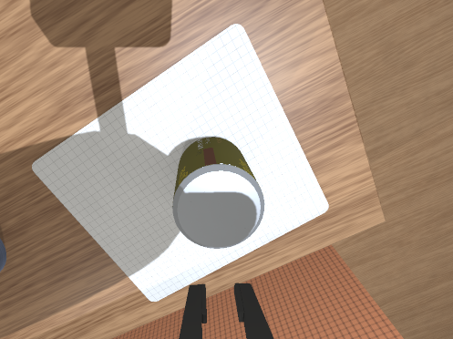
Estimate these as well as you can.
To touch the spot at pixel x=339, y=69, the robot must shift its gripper 13.3 cm right, 8.1 cm up and 22.7 cm forward.
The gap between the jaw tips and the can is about 11.2 cm.
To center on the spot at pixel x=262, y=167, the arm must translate right.
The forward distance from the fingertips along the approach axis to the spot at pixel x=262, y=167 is 22.2 cm.
